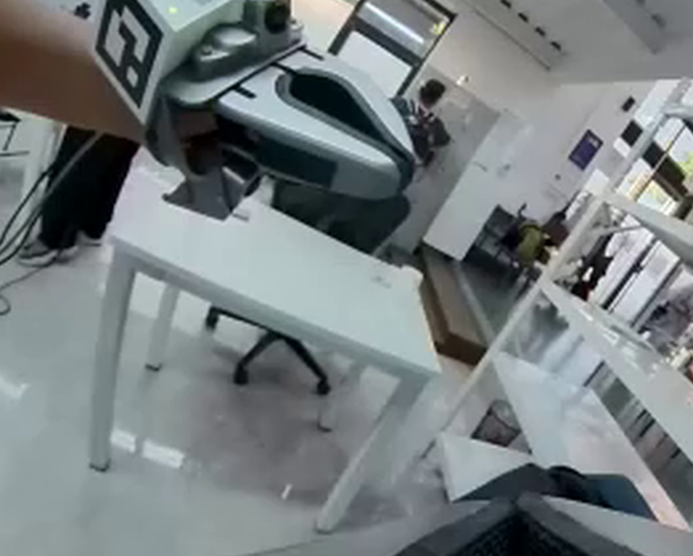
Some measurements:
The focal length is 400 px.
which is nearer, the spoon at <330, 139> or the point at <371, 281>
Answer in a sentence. I don't see the spoon anywhere in the frame.
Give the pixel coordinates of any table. <265, 271>
